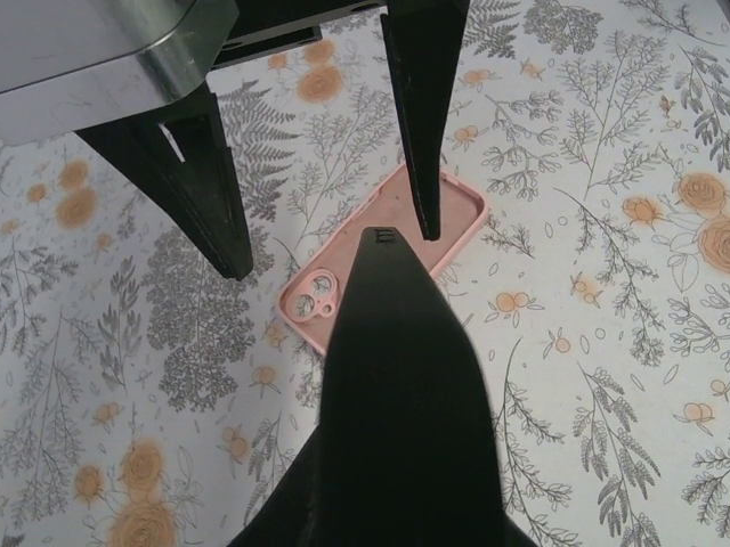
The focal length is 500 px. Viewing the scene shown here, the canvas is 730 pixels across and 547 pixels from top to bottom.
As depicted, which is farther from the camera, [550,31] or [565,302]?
[550,31]

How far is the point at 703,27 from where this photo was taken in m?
0.363

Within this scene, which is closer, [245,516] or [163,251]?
[245,516]

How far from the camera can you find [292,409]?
0.314m

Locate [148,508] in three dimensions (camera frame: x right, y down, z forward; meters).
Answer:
(-0.135, 0.147, 0.308)

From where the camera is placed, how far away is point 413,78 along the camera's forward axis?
0.439 feet

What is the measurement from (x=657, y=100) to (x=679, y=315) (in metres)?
0.162

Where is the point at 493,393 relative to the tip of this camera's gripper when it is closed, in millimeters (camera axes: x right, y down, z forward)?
(73, 37, 195)

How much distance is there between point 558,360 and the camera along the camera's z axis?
11.40 inches

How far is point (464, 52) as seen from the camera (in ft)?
1.330

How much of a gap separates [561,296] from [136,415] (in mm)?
292

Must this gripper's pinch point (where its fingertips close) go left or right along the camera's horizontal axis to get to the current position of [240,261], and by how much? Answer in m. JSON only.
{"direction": "left", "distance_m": 0.051}

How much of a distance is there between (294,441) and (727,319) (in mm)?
264

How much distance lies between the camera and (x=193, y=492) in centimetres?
30.6

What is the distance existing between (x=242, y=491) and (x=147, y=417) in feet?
0.288

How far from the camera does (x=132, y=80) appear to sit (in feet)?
0.255

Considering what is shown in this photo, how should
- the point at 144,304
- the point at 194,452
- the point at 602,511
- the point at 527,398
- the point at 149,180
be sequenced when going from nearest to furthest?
1. the point at 149,180
2. the point at 602,511
3. the point at 527,398
4. the point at 194,452
5. the point at 144,304

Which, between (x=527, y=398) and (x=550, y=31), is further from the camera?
(x=550, y=31)

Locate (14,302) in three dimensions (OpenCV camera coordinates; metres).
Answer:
(-0.287, 0.024, 0.404)

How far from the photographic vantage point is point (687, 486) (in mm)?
250

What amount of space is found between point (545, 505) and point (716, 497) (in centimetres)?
8.3

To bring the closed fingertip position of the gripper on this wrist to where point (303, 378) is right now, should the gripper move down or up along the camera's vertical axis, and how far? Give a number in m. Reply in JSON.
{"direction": "down", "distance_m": 0.034}

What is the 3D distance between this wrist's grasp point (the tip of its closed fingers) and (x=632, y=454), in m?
0.226

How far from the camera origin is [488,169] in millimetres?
354

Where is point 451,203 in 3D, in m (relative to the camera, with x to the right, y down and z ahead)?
(0.061, -0.049, 0.348)

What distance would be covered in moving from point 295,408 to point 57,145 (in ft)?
1.197

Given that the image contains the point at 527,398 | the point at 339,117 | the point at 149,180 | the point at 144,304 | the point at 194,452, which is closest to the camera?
the point at 149,180
